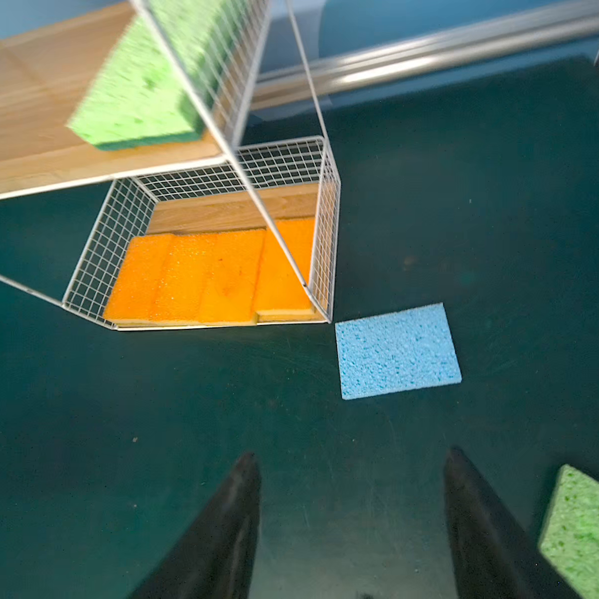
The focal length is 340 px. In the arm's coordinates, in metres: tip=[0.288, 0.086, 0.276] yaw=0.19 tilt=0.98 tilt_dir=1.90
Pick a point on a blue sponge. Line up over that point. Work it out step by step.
Blue sponge: at (397, 351)
Where the gripper would land: (398, 467)
Error right in the picture ≈ 0.009 m
Error up in the picture ≈ 0.102 m
Picture right, in the arm's axes = (cos(yaw), sin(yaw)) = (cos(0.19), sin(0.19)) = (0.982, 0.189)
Picture up, in the arm's axes = (-sin(yaw), cos(yaw)) = (-0.189, 0.982)
Move = error right * picture right + error up * picture up = 0.009 * (0.982, 0.189) + 0.102 * (-0.189, 0.982) = (-0.010, 0.102) m
New position = tip + move = (0.288, 0.086) + (-0.010, 0.102) = (0.278, 0.188) m
Distance to move = sqrt((-0.010)^2 + 0.102^2) = 0.102 m
Lined up before moving (within 0.02 m)? 0.102 >= 0.02, so no
